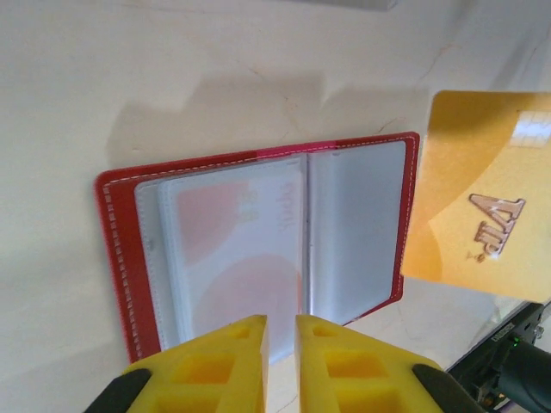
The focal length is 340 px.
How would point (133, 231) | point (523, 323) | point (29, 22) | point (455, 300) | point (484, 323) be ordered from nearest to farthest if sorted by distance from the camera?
point (29, 22) → point (133, 231) → point (455, 300) → point (484, 323) → point (523, 323)

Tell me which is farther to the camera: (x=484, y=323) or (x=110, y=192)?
(x=484, y=323)

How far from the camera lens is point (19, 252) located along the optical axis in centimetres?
9.8

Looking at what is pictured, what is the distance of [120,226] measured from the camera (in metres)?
0.107

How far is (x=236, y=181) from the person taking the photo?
0.398 feet

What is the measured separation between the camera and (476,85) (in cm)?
21.4

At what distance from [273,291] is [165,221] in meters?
0.058

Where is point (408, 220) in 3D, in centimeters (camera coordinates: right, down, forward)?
(7.6, 0.8, 19.4)

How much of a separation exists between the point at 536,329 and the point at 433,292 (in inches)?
10.97

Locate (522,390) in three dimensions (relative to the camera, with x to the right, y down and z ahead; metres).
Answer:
(0.243, 0.182, 0.331)

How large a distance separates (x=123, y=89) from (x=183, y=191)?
36 mm

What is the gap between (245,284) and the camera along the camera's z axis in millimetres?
135

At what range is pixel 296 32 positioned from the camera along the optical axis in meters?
0.131

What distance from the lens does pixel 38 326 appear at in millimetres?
106

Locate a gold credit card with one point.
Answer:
(482, 190)

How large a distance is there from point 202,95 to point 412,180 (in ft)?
0.410

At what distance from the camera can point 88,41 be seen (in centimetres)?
9.5

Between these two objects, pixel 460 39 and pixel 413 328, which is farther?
pixel 413 328
